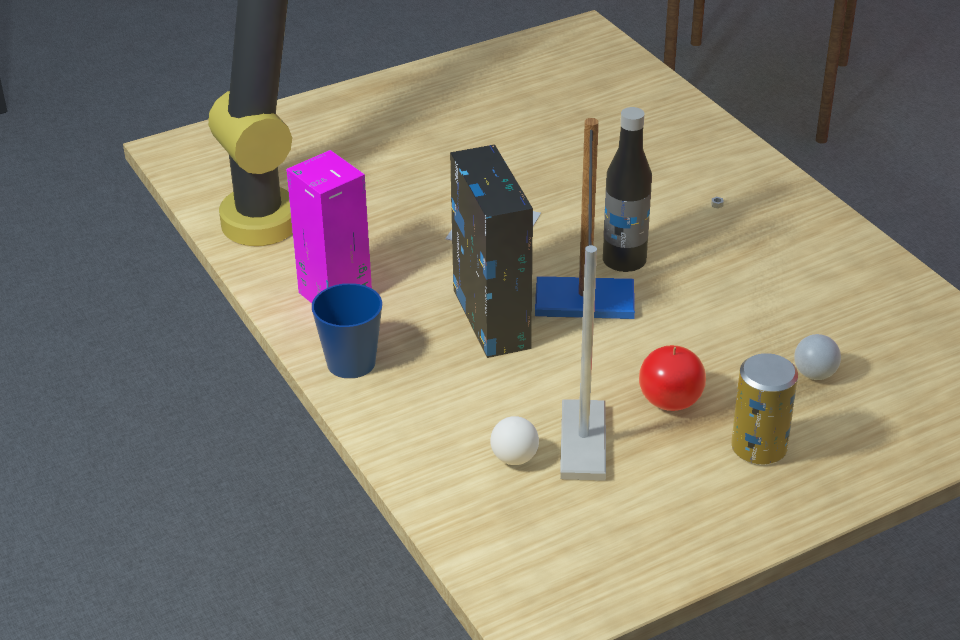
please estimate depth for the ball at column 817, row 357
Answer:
That's 202 cm.
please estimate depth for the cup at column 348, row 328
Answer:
That's 201 cm.
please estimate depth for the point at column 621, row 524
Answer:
That's 187 cm.
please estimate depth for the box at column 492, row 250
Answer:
That's 200 cm.
